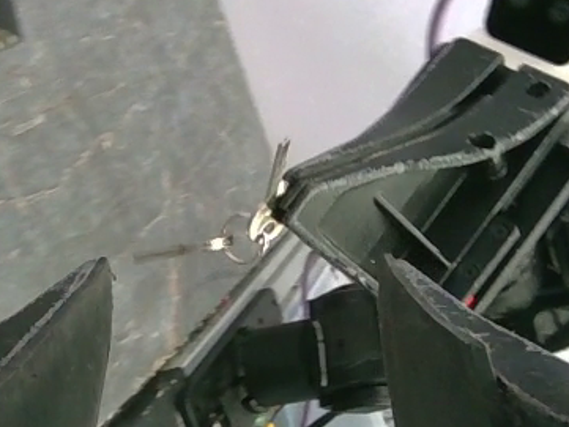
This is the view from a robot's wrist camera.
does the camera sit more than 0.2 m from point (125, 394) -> Yes
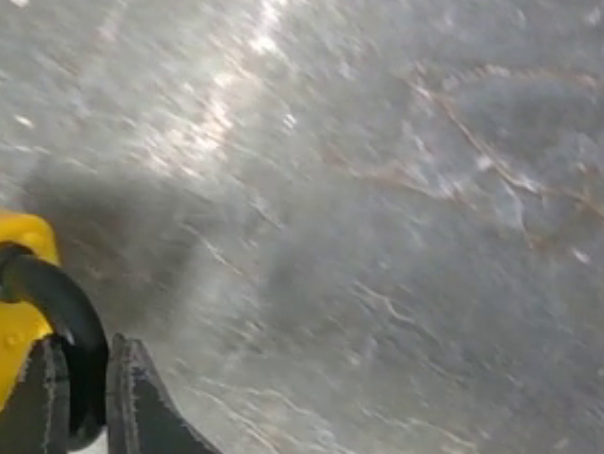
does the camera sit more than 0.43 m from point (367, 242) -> No
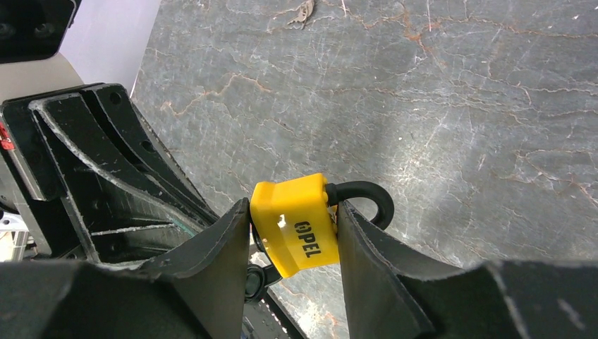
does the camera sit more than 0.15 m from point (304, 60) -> Yes
